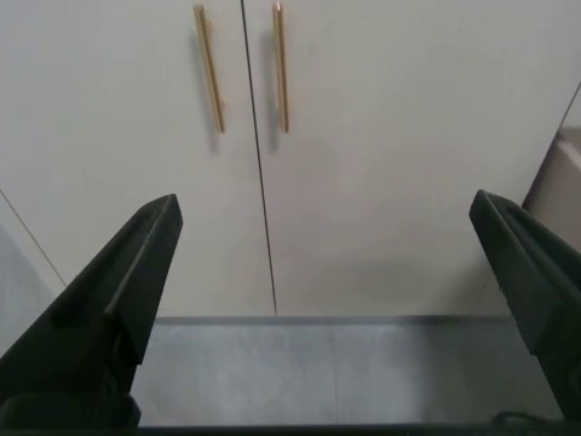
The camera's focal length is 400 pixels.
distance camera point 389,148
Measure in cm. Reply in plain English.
Roughly 56.2 centimeters from the viewpoint.

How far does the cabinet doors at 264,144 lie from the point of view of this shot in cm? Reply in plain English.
55.9 centimeters.

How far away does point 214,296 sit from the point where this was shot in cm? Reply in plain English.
I'd say 80.7 centimeters.

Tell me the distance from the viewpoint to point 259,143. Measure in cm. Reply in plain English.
55.9 centimeters.

